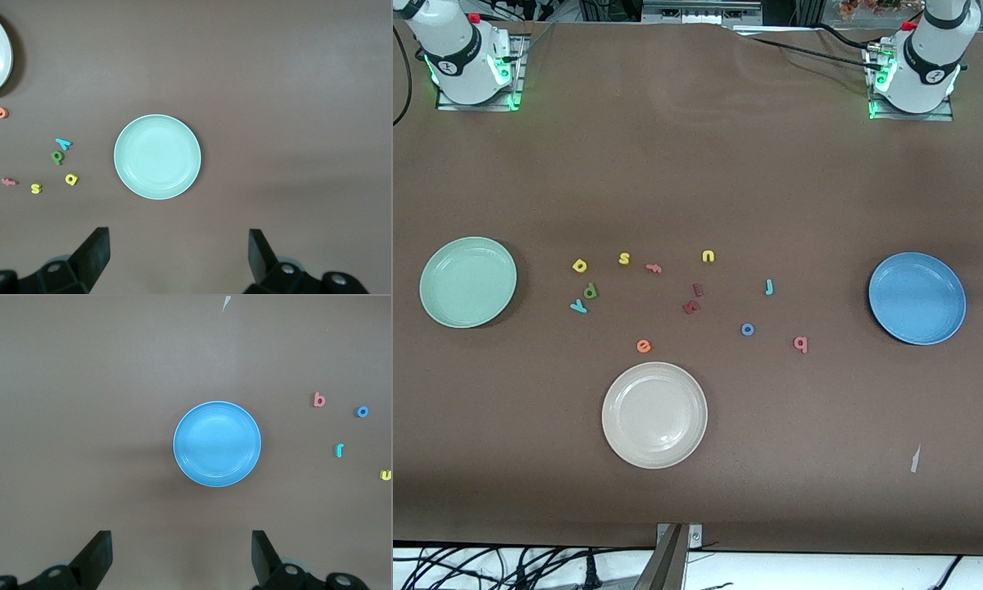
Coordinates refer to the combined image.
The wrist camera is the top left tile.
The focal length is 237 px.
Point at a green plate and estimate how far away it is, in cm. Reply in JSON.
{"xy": [156, 157], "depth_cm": 56.2}
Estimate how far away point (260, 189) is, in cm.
57.5
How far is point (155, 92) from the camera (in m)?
0.540
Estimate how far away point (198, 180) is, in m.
0.574
